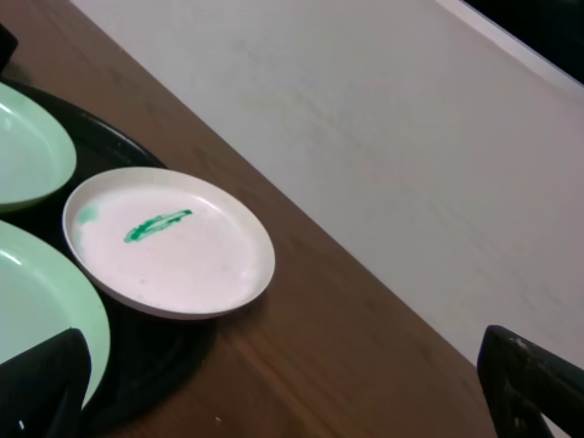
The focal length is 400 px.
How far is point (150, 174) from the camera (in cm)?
40.0
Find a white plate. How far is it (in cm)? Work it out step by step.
Location: (170, 243)
Opposite edges: (65, 210), (270, 278)
Size in the image = √((270 − 65)² + (278 − 210)²) = 216 px
True size ≈ 18.7 cm
Distance from the camera = focal length × true size / size in the image = 400 × 18.7 / 216 = 34.6 cm
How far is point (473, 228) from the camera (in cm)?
55.7
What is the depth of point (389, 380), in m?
0.443
